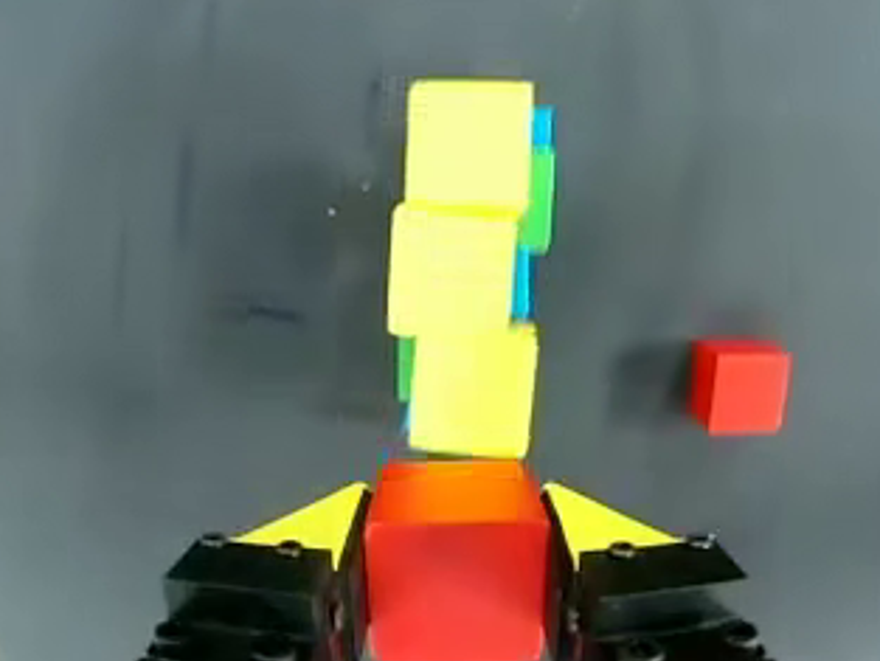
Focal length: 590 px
From the image, the width of the yellow cube at pixel <468, 158> is estimated at 3.1 centimetres.
Seen from the camera, the yellow cube at pixel <468, 158> lies at a depth of 14.4 centimetres.
